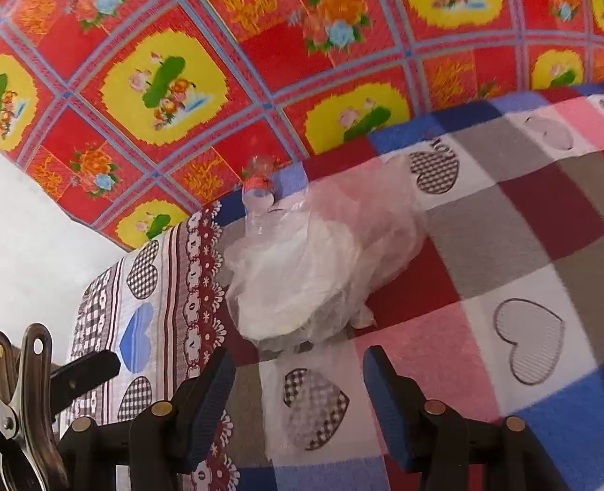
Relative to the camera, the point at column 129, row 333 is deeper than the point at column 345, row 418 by 14 centimeters.
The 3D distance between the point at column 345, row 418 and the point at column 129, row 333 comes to 28 centimeters.
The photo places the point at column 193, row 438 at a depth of 6 centimeters.
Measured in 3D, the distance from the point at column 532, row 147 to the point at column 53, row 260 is 69 centimeters.
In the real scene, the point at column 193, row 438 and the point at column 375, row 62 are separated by 30 centimeters, point to point.
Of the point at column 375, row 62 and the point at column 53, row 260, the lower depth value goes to the point at column 375, row 62.
